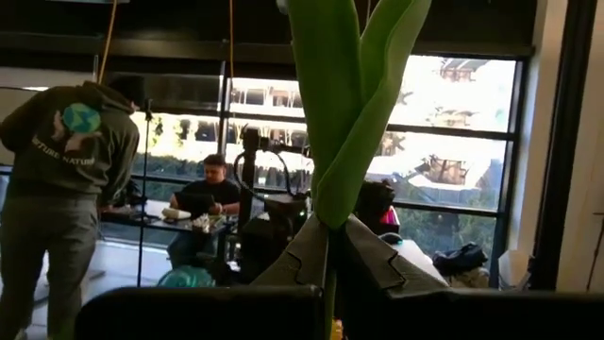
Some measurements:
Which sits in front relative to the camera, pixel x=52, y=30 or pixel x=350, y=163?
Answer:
The closer one is pixel x=350, y=163.
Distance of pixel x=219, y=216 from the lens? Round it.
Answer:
I'd estimate 2.4m.
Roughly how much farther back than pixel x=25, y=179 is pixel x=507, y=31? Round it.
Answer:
Roughly 1.5m.
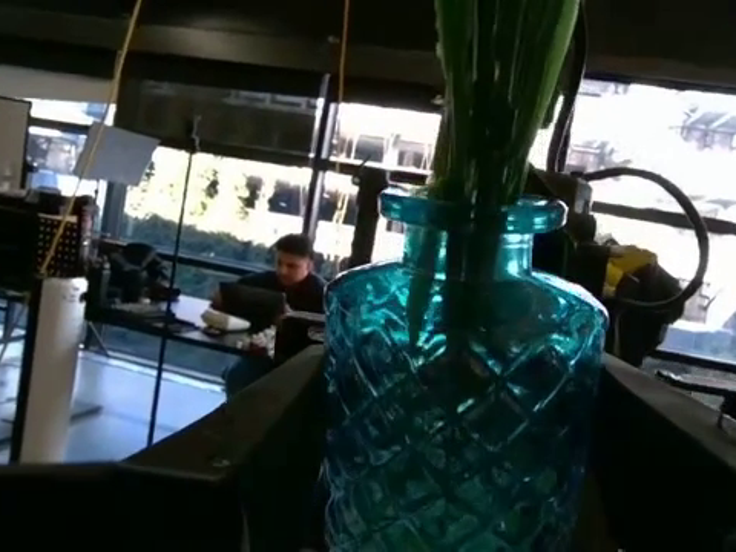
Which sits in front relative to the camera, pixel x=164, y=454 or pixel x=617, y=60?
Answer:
The closer one is pixel x=164, y=454.
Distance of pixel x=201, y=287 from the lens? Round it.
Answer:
I'd estimate 3.6m.
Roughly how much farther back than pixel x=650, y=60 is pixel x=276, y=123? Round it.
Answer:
Roughly 0.6m.
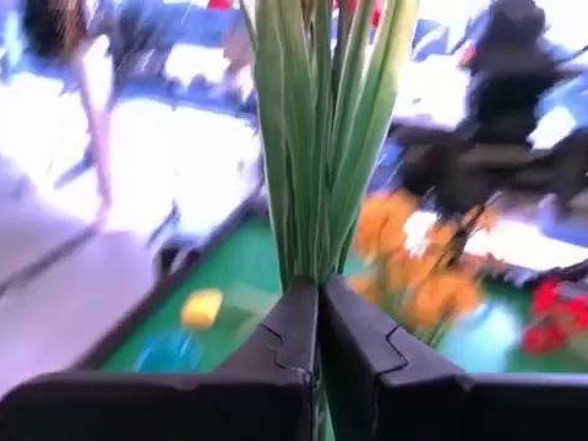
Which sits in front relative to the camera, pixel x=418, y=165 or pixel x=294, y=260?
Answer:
The closer one is pixel x=294, y=260.
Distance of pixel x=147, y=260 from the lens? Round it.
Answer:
I'd estimate 2.1m.
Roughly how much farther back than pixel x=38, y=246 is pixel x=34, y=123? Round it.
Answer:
Roughly 1.0m.
